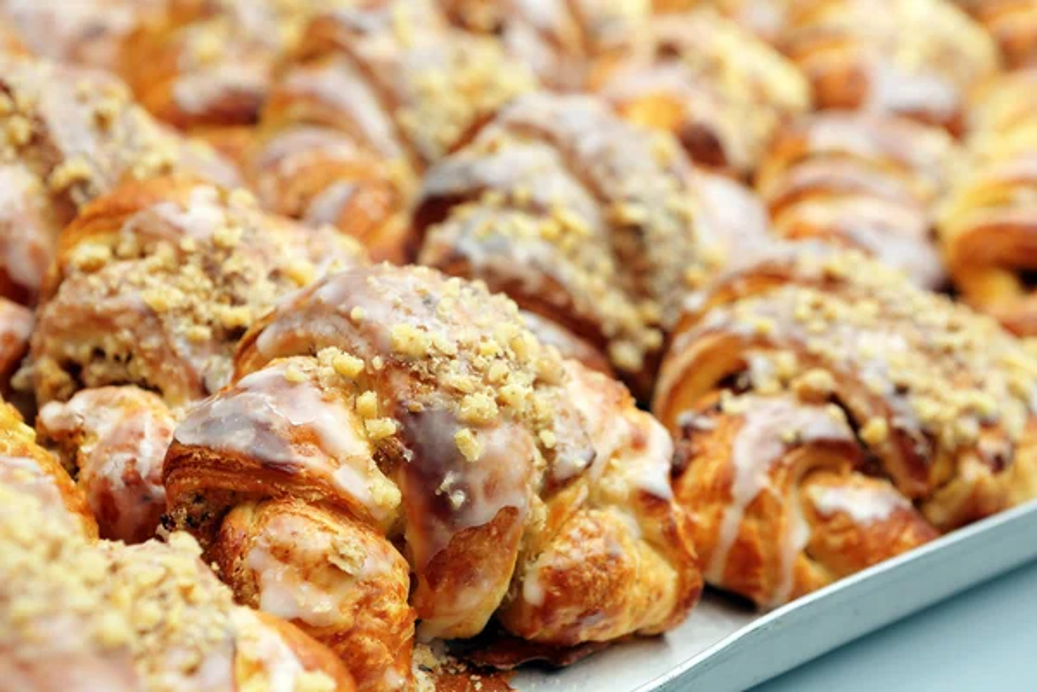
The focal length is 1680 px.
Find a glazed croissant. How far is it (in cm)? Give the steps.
Pixel: (154, 327)
Edge pixels: (71, 469), (237, 192)
Size in the image = √((237 - 71)² + (469 - 192)²) = 323 px
Real size ≈ 8.5 cm
Depth = focal length · real size / size in the image = 1680 · 8.5 / 323 = 44.2 cm
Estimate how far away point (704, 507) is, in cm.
46.7
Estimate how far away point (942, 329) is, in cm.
49.8
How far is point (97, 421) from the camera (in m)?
0.43
